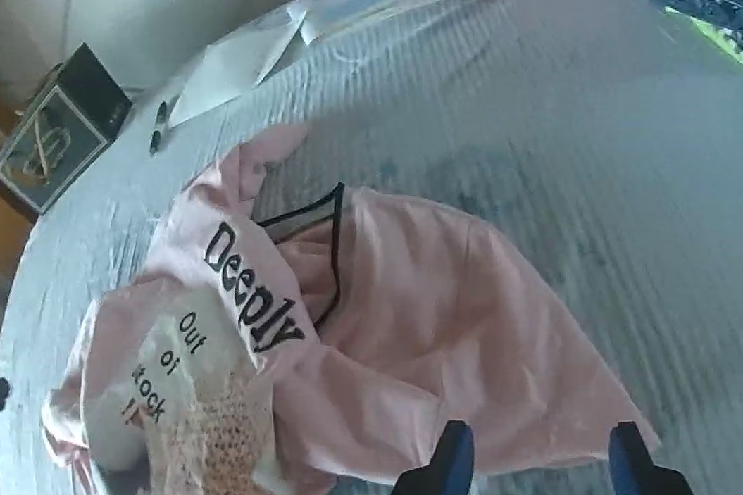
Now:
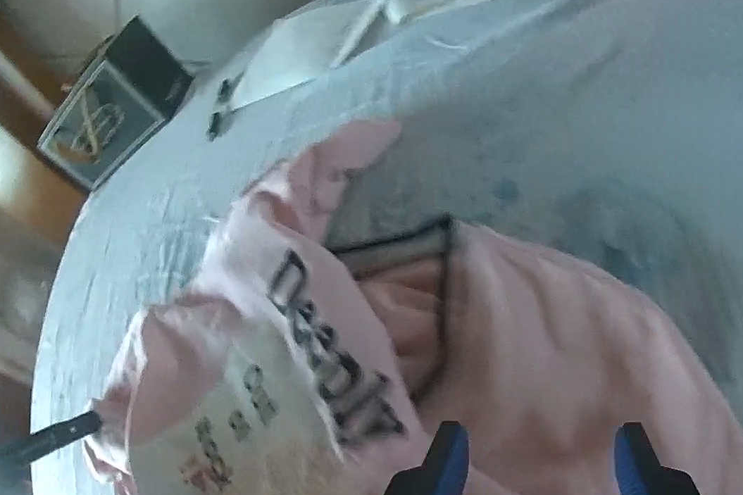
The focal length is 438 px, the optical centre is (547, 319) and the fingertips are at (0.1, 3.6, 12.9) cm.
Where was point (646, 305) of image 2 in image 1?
[489, 231]
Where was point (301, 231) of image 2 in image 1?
[231, 208]
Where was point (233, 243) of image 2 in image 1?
[176, 226]
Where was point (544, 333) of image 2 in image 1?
[410, 258]
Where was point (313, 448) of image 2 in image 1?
[234, 362]
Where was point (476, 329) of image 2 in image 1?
[360, 262]
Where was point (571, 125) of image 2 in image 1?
[442, 113]
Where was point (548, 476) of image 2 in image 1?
[415, 362]
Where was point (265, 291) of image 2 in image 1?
[202, 256]
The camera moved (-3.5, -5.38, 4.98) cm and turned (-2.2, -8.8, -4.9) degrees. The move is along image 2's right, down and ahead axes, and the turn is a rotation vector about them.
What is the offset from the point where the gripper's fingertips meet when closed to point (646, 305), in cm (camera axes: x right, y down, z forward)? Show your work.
Match in image 1: (489, 231)
Lens distortion: small
Without the rotation = (489, 231) rotated by (2.2, 8.8, 4.9) degrees = (565, 212)
Parallax in y = 212 - 305 = -93 px
Pixels from centre = 212 - 319 = -107 px
Depth = (focal length · move down - pixels from centre · move ahead) / parallax = (438 · (-5.38) - (-107) · 4.98) / (-93) = (-2356.44 - (-532.86)) / (-93) = -1823.58 / (-93) = 19.6 cm
Right of the camera = (x - centre x) · depth / focal length = (646 - 547) · 19.6 / 438 = 4.4 cm
Down from the camera = (y - centre y) · depth / focal length = (305 - 319) · 19.6 / 438 = -0.6 cm
From the fingertips = (right, down, depth) - fingertips = (4.4, -0.6, 19.6) - (0.1, 3.6, 12.9) = (4.3, -4.2, 6.7) cm
Between the fingers? no
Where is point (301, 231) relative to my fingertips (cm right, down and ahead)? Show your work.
Match in image 1: (231, 208)
Lens distortion: too large to triangulate
Depth by eye ≈ 23.0 cm
Right of the camera ≈ -14.8 cm
Down from the camera ≈ -5.3 cm
From the fingertips = (right, down, depth) - fingertips = (-14.8, -5.3, 23.0) - (0.1, 3.6, 12.9) = (-14.9, -8.9, 10.1) cm
Between the fingers? no
